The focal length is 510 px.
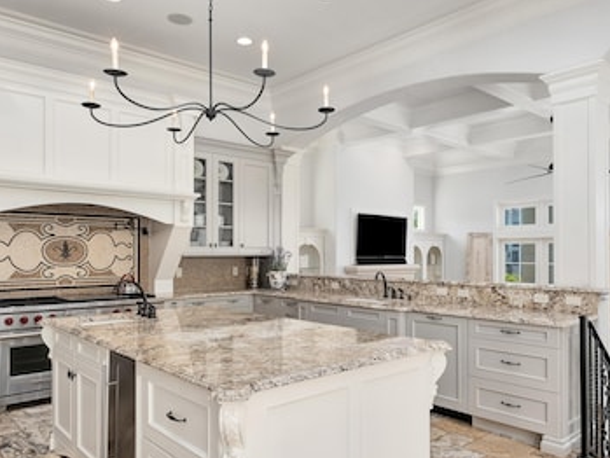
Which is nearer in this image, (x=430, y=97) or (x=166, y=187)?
(x=166, y=187)

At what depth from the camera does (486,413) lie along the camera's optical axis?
12.1 ft

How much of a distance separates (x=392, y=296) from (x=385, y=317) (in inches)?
23.2

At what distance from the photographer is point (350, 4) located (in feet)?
13.5

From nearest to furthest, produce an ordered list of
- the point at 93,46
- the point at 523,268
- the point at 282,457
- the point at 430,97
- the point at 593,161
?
the point at 282,457
the point at 593,161
the point at 93,46
the point at 430,97
the point at 523,268

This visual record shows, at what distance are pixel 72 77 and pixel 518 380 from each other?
427 cm

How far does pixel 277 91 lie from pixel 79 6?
2.39 meters

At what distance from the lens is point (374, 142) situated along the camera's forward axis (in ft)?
26.9

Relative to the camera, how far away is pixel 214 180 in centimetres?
579

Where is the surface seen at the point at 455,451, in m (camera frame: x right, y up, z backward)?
(1.00, -1.48, -3.29)

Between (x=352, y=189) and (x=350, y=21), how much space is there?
3.65 meters

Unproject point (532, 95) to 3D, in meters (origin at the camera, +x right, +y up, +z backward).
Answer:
(2.47, 1.44, -5.59)

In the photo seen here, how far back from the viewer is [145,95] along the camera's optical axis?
485 cm

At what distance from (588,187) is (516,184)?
18.1 ft

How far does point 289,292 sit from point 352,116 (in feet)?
6.86

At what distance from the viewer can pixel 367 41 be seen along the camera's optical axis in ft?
15.7

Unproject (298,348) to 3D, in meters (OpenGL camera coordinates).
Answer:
(-0.03, -0.52, -2.20)

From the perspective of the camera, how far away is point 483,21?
13.6ft

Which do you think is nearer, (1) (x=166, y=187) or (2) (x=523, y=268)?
(1) (x=166, y=187)

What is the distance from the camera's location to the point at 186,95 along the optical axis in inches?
222

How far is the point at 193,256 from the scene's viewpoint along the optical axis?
5.73m

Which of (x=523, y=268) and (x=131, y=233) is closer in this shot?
(x=131, y=233)

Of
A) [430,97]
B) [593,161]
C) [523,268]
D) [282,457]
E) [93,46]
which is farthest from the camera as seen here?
[523,268]
